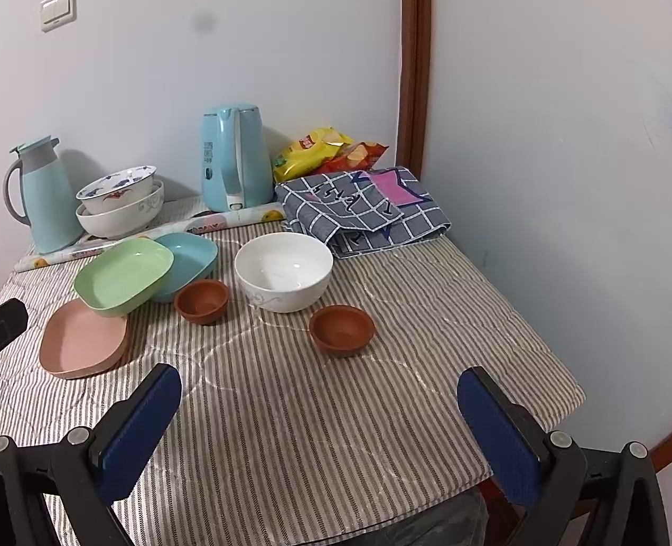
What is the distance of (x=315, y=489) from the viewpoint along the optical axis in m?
0.24

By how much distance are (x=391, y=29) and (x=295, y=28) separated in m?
0.23

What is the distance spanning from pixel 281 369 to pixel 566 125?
0.52 metres

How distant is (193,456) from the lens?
248 millimetres

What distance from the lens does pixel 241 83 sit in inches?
23.29

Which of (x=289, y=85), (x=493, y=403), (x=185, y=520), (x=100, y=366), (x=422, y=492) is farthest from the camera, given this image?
(x=289, y=85)

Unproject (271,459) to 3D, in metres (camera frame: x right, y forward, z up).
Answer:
(-0.057, 0.257, -0.170)

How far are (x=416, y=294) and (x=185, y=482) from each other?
0.36 meters

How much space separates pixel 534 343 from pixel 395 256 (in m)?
0.26

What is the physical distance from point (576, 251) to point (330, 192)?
42.8 centimetres

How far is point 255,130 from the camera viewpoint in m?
0.55

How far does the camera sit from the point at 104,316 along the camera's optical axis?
0.32 metres

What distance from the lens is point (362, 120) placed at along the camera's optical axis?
2.413ft

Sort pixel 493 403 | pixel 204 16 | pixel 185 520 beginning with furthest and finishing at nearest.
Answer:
1. pixel 204 16
2. pixel 185 520
3. pixel 493 403

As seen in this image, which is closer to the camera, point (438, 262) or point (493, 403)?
point (493, 403)

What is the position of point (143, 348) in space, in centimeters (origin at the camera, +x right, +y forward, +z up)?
(-23.7, 34.3, -9.4)

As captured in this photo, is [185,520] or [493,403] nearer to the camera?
[493,403]

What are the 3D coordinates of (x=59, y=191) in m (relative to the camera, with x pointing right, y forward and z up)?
(-0.554, 0.464, 0.166)

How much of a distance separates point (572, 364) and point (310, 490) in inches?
18.32

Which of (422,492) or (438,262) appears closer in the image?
(422,492)

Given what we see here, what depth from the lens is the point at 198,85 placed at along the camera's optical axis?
56.1 cm

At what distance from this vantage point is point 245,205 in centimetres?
58.4

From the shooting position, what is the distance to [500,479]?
0.07 meters
